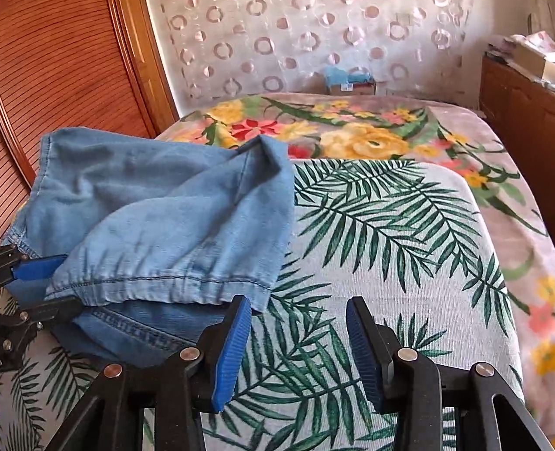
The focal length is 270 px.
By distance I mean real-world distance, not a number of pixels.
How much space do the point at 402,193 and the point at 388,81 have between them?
1728 mm

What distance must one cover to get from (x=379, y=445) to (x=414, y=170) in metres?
0.30

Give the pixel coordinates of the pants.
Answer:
(161, 209)

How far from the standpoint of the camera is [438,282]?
0.639ft

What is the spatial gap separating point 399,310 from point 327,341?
0.195 feet

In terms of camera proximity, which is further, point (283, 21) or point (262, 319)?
point (283, 21)

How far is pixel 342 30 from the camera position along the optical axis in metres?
1.46

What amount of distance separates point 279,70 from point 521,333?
6.490ft

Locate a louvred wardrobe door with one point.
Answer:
(39, 69)

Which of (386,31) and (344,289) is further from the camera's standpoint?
(386,31)

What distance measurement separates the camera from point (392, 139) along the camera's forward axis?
0.90 metres

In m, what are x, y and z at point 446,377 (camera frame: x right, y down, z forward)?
(0.051, 0.046, 0.064)

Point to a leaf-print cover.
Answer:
(388, 244)

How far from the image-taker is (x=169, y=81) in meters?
1.95

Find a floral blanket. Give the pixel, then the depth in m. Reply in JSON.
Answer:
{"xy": [366, 135], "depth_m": 0.940}

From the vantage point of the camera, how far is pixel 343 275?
0.22 metres

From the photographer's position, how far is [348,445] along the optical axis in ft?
0.41

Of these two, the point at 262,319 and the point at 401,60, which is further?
the point at 401,60

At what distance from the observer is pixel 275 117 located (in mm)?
1148

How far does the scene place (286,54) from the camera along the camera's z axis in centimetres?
165.7

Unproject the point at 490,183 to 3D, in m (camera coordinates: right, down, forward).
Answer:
(0.639, -0.140, 0.649)
